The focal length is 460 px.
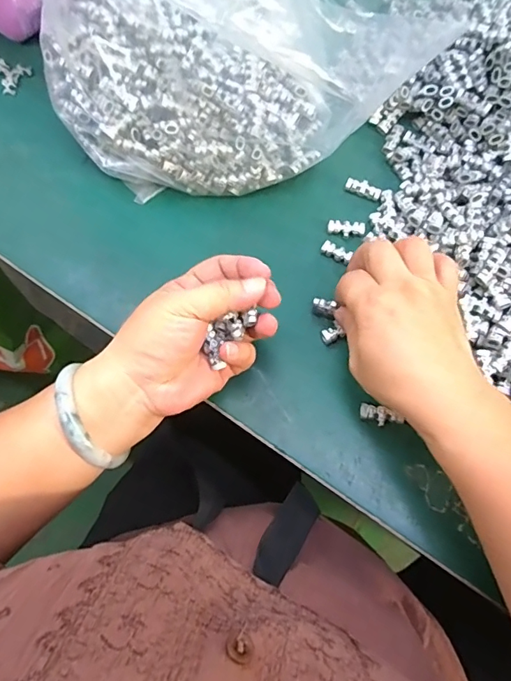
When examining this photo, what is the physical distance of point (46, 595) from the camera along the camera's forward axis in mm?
197

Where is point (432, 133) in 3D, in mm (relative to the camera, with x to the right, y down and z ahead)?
(157, -184, 397)

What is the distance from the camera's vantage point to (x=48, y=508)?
284mm

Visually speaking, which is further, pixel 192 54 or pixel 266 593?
pixel 192 54

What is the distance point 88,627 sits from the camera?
0.608 ft

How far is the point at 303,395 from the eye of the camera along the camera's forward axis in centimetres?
33.6

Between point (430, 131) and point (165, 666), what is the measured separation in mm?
423

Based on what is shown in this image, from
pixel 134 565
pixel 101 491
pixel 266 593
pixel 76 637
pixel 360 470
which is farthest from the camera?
pixel 101 491

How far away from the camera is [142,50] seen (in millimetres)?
345

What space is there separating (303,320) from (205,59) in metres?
0.219

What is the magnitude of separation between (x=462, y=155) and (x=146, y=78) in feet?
0.868

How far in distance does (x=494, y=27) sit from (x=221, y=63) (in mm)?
229

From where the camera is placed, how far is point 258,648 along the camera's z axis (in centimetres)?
20.3

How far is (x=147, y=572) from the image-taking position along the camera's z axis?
21.6cm

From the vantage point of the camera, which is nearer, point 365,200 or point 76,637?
point 76,637

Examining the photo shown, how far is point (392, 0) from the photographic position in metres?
0.451

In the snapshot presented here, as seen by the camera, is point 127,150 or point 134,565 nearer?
point 134,565

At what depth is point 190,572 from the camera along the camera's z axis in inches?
9.03

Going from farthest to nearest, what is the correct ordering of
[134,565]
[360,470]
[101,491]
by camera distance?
[101,491] > [360,470] > [134,565]

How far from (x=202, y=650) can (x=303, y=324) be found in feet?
0.723

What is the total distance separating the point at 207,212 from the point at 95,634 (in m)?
0.300

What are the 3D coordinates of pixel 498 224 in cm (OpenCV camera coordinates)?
(18.9, -9.0, 35.1)

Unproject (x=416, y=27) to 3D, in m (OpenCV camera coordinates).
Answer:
(0.152, -0.297, 0.419)
